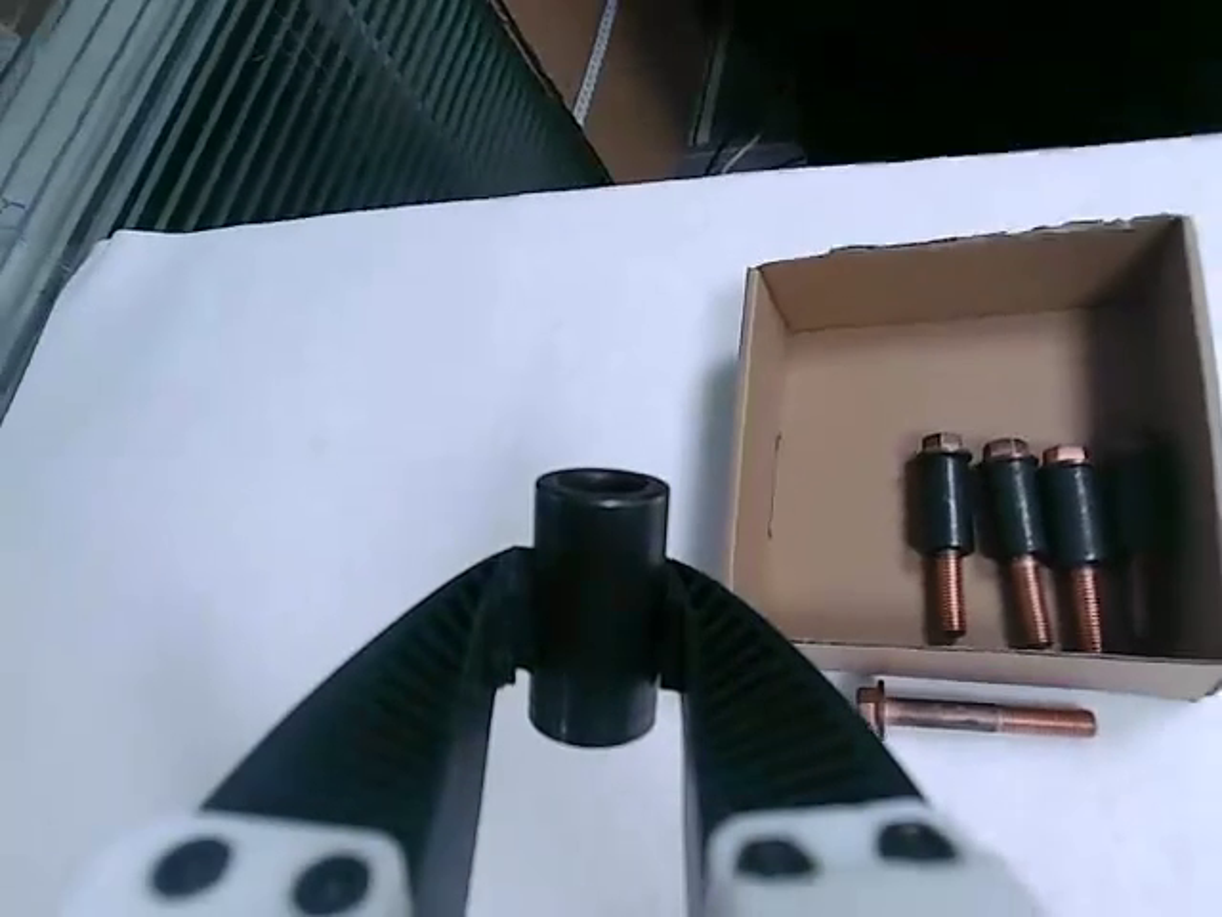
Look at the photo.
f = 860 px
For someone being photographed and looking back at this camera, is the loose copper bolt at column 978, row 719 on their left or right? Left
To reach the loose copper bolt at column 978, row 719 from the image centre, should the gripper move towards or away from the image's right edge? Towards
